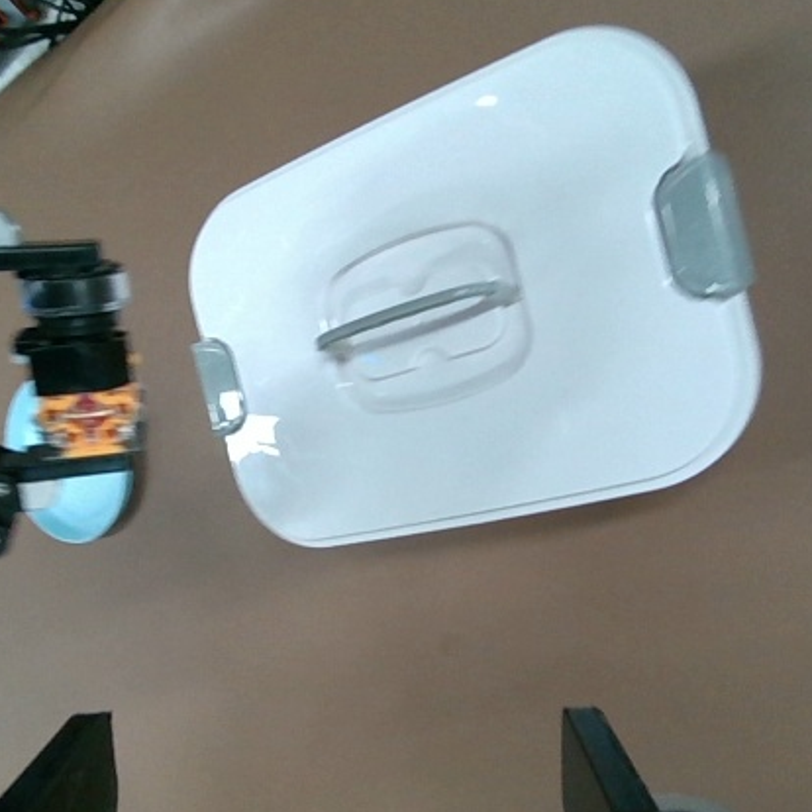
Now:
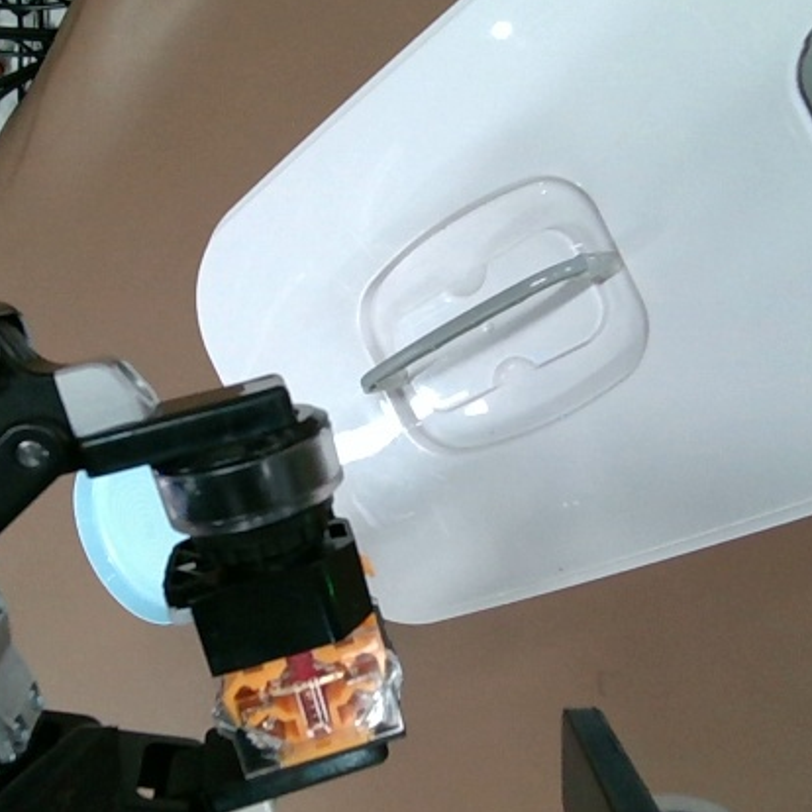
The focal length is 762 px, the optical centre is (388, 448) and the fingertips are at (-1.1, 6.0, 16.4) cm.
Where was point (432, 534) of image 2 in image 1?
[341, 474]
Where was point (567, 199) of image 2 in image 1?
[493, 242]
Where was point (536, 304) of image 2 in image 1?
[456, 311]
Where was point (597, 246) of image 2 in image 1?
[507, 279]
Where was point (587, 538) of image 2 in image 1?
[450, 494]
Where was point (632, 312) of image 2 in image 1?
[521, 333]
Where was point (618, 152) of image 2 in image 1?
[534, 217]
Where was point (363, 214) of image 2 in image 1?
[345, 218]
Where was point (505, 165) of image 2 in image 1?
[455, 208]
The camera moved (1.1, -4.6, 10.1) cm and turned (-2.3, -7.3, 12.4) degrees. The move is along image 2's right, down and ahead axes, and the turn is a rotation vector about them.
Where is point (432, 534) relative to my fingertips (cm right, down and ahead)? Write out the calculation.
Same point in image 1: (341, 474)
Lens distortion: small
Corrected for the turn = (341, 474) rotated by (2.3, 7.3, -12.4) degrees = (441, 443)
Disparity in y = 443 - 534 = -91 px
Pixels from centre = 443 - 448 = -5 px
Depth = (focal length * move down - pixels from centre * move ahead) / disparity = (762 * (-4.6) - (-5) * 10.1) / (-91) = (-3505.2 - (-50.5)) / (-91) = -3454.7 / (-91) = 38.0 cm
Right of the camera = (x - centre x) * depth / focal length = (432 - 388) * 38.0 / 762 = 2.2 cm
Down from the camera = (y - centre y) * depth / focal length = (534 - 448) * 38.0 / 762 = 4.3 cm
Offset = (right, down, depth) - fingertips = (2.2, 4.3, 38.0) - (-1.1, 6.0, 16.4) = (3.3, -1.7, 21.6) cm
If I closed now, would that point be between the fingertips? no
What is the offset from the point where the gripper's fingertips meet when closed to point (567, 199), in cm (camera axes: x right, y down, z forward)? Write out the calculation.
Same point in image 1: (493, 242)
Lens distortion: small
Corrected for the turn = (493, 242) rotated by (2.3, 7.3, -12.4) degrees = (543, 175)
Disparity in x = 543 - 567 = -24 px
Pixels from centre = 543 - 388 = 155 px
Depth = (focal length * move right - pixels from centre * move ahead) / disparity = (762 * 1.1 - 155 * 10.1) / (-24) = (838.2 - 1565.5) / (-24) = -727.3 / (-24) = 30.3 cm
Right of the camera = (x - centre x) * depth / focal length = (567 - 388) * 30.3 / 762 = 7.1 cm
Down from the camera = (y - centre y) * depth / focal length = (199 - 448) * 30.3 / 762 = -9.9 cm
Offset = (right, down, depth) - fingertips = (7.1, -9.9, 30.3) - (-1.1, 6.0, 16.4) = (8.2, -15.9, 13.9) cm
If I closed now, would that point be between the fingertips? no
